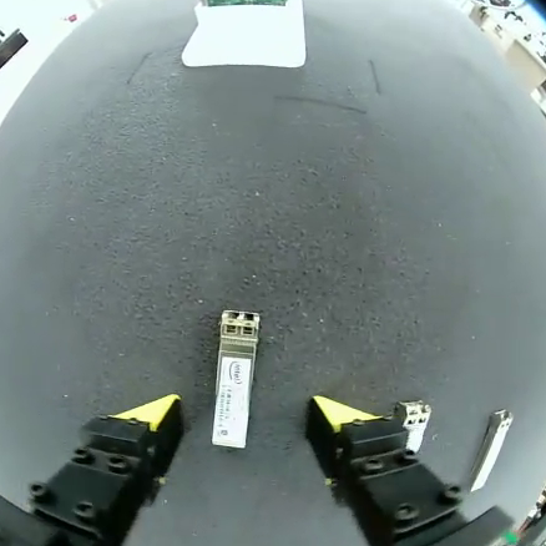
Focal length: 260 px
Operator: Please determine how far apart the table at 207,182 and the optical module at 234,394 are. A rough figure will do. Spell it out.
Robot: Nine centimetres
